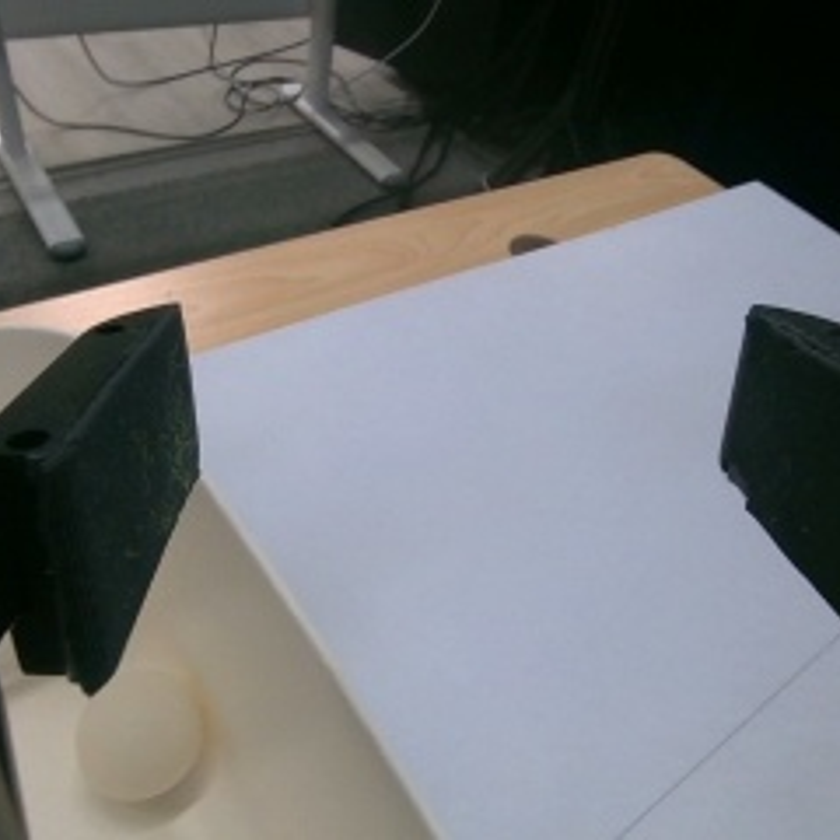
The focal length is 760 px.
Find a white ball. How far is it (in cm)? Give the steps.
Pixel: (141, 736)
Opposite edges: (78, 735), (204, 735)
Apparent span = 204 - 78 = 126 px
Physical span ~ 4.5 cm
Depth = focal length * physical span / apparent span = 760 * 4.5 / 126 = 27.1 cm
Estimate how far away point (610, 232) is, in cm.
58.2
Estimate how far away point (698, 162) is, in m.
1.568
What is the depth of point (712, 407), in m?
0.455
